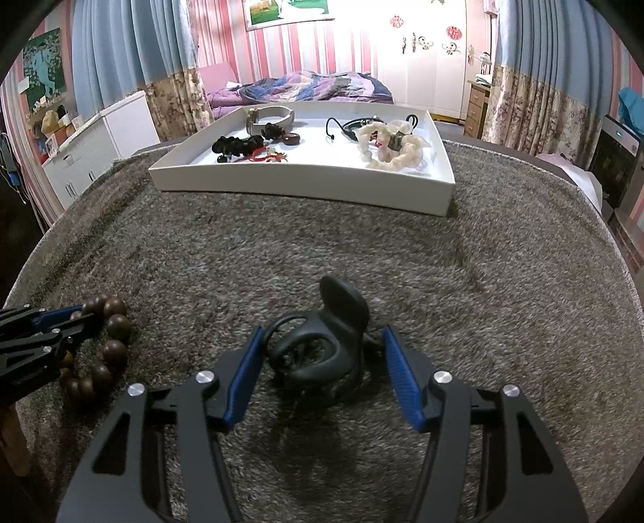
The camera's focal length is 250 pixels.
Point 170,346: how much farther than point 278,439?
(A) 11 millimetres
(B) 19 millimetres
(C) 32 millimetres
(D) 55 millimetres
(C) 32 millimetres
Point 360,60: how much farther than point 245,430?
(A) 2585 millimetres
(B) 4223 millimetres
(A) 2585 millimetres
Point 457,307: how much farther than point 244,434?
(A) 18 millimetres
(B) 38 millimetres
(C) 80 millimetres
(D) 168 millimetres
(B) 38 millimetres
Compute the depth of point 318,377 in camera coordinates.
(A) 41 millimetres
(B) 86 millimetres
(B) 86 millimetres
